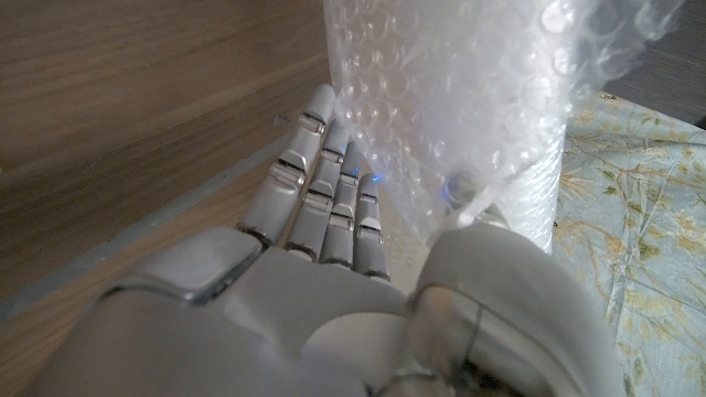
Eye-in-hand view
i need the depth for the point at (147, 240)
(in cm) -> Depth: 25 centimetres.
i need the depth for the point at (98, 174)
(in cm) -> Depth: 19 centimetres.
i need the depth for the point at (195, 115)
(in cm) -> Depth: 22 centimetres.
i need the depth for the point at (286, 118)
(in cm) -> Depth: 30 centimetres.
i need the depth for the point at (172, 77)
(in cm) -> Depth: 19 centimetres.
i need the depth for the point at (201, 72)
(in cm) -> Depth: 20 centimetres.
